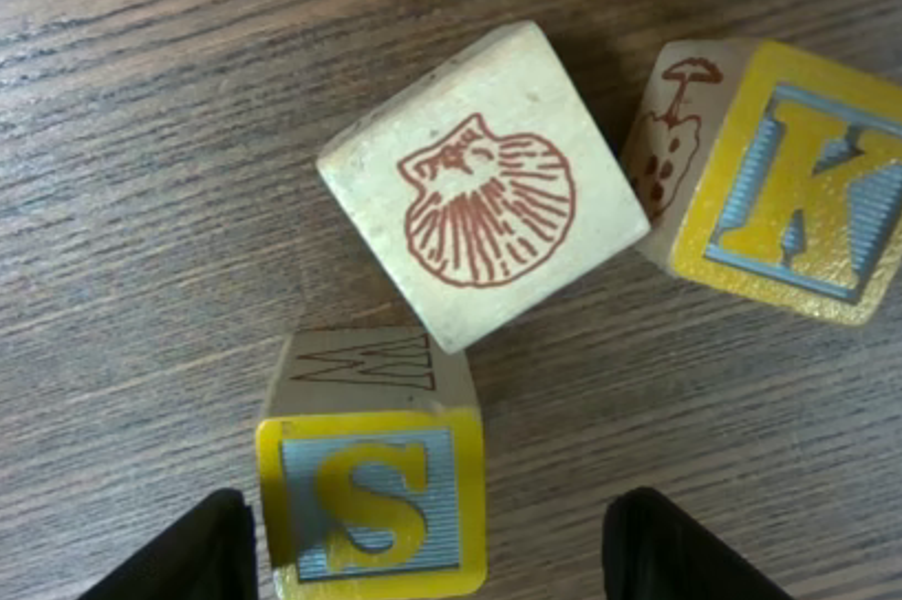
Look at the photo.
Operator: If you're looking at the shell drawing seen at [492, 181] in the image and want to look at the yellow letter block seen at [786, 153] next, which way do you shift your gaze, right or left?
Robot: Right.
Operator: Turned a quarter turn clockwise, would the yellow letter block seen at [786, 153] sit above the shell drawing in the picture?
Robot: No.
